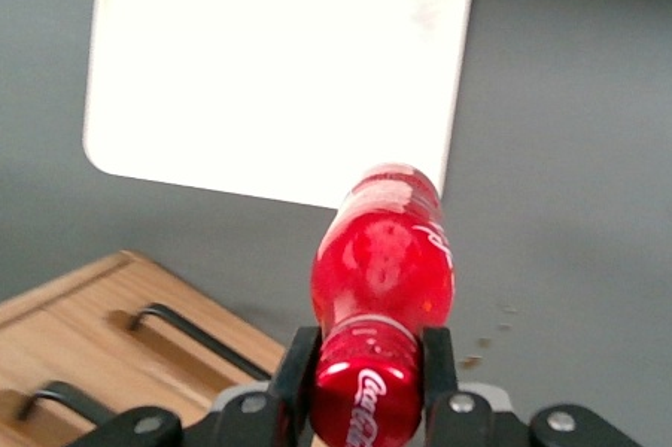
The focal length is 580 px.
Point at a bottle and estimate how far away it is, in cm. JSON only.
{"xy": [382, 273], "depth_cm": 17.4}
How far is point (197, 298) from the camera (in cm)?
61.3
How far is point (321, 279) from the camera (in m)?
0.184
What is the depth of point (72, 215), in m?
0.625
